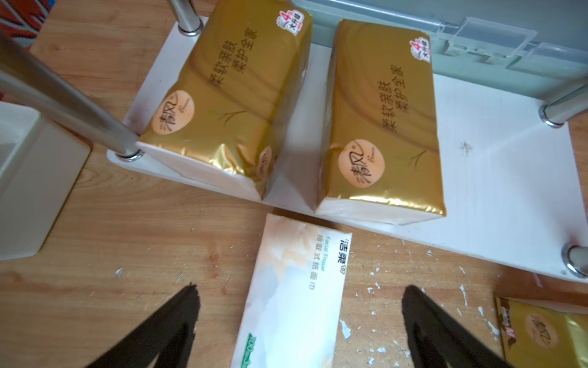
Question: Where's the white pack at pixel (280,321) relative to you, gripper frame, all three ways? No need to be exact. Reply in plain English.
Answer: 0.01 m to the left, 0.10 m down and 0.05 m forward, gripper frame.

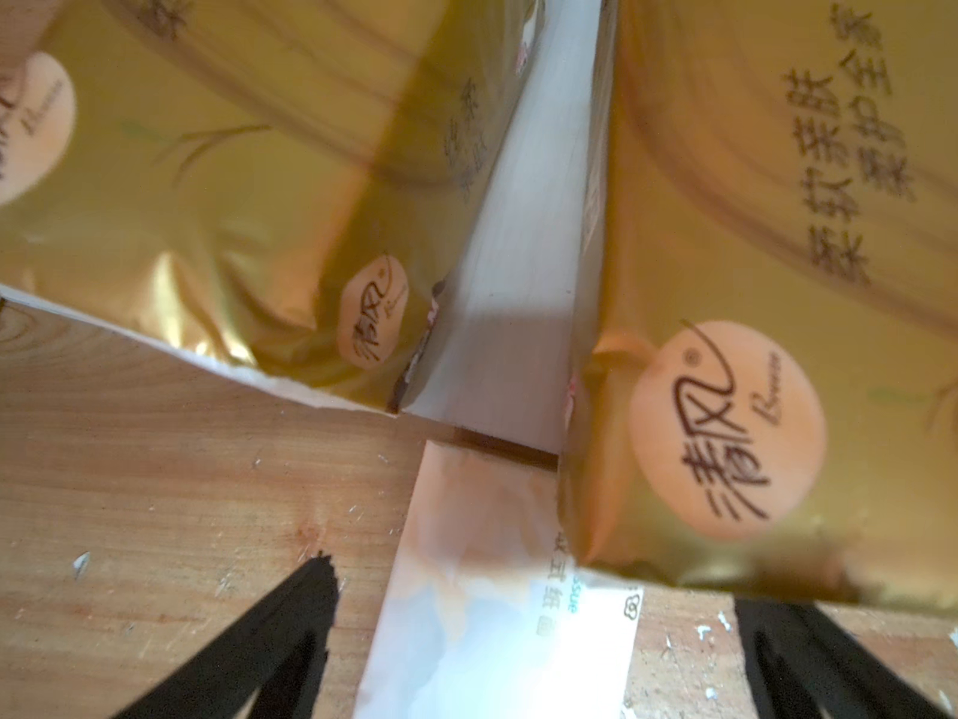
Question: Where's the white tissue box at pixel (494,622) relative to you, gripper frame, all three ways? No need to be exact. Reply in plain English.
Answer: 0.01 m to the left, 0.05 m down and 0.02 m forward, gripper frame.

